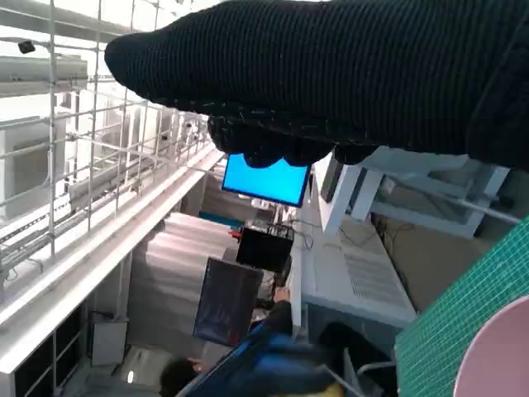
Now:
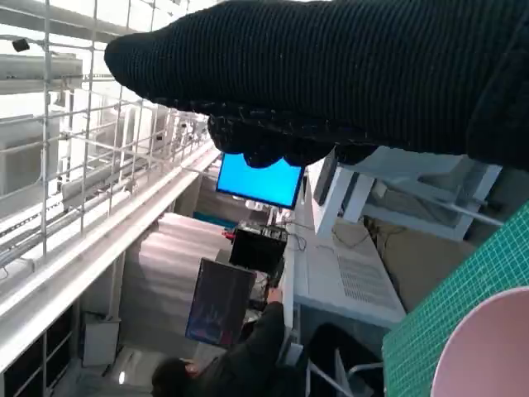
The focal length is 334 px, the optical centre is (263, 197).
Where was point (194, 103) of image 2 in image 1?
on the gripper
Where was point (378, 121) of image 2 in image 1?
on the gripper
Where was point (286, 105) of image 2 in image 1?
on the gripper
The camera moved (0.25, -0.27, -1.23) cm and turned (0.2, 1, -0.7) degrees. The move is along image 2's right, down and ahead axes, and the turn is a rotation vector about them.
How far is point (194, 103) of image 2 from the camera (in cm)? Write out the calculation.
In image 1: it moves with the camera, so can't triangulate
Depth ≈ 7.8 cm
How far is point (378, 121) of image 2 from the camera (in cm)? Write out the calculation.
In image 1: it moves with the camera, so can't triangulate
Depth ≈ 6.5 cm
